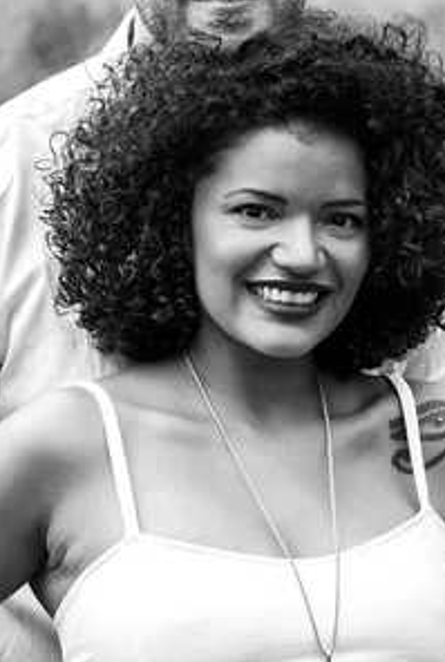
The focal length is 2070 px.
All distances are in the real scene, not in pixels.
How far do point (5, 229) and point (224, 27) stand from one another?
390 mm

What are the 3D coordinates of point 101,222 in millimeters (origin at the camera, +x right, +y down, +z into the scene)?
(-147, -132, 2527)

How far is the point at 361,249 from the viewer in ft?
8.03

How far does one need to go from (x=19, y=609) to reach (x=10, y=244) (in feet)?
1.57

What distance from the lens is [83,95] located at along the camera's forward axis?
2858 millimetres

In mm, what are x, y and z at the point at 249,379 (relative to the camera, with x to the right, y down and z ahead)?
(33, 59, 2521)

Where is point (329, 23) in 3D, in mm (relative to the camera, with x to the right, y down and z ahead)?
(131, -375, 2535)

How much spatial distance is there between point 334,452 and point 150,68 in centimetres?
52

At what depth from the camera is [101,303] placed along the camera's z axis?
8.33 ft

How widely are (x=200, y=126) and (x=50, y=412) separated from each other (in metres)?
0.38

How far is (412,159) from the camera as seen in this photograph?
250 centimetres

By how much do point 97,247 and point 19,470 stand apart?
12.4 inches

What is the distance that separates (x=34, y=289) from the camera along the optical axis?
2.73 metres

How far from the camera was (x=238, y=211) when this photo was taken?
2.42 m

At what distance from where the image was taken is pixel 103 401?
8.10 ft

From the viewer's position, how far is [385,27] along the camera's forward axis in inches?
102

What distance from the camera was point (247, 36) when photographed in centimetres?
263

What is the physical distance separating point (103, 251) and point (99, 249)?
0.04 feet
